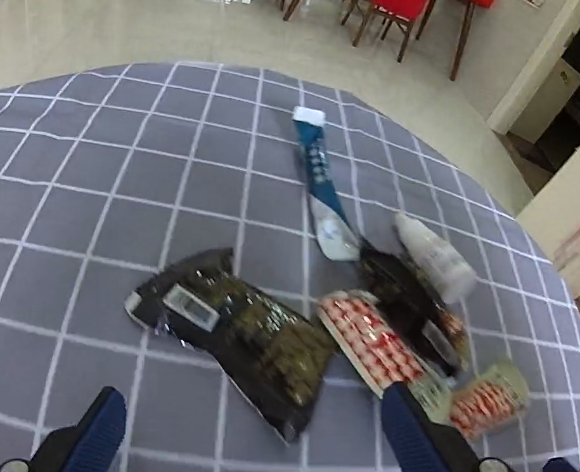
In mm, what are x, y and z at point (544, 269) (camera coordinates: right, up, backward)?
(199, -19, -256)

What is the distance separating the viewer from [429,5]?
291.1 centimetres

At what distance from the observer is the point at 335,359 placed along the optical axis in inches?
6.08

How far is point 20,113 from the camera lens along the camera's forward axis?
18.3cm

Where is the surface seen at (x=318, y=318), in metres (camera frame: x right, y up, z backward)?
(0.012, -0.035, -0.164)

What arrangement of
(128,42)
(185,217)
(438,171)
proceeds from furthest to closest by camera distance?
(128,42) > (438,171) > (185,217)

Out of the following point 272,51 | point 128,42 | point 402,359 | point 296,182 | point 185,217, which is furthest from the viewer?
point 272,51

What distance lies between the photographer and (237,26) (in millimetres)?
2080

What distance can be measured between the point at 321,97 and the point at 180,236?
0.589 ft

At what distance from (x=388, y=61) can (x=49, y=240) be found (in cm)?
273.6

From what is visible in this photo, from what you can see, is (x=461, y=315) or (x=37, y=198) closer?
(x=37, y=198)

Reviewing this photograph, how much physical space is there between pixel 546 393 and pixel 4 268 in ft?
0.942

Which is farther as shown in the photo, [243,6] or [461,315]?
[243,6]

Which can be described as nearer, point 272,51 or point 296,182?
point 296,182

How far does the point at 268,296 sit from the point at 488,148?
2401 mm

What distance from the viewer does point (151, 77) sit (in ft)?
0.785

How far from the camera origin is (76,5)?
1857 mm

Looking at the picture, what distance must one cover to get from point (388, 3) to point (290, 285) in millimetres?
2607

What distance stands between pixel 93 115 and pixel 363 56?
8.218 ft

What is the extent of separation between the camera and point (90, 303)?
0.435 ft

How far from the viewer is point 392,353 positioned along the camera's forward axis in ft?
0.499

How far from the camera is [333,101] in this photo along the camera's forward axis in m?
0.291

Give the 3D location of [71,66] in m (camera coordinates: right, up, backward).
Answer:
(-0.929, 0.785, -1.408)
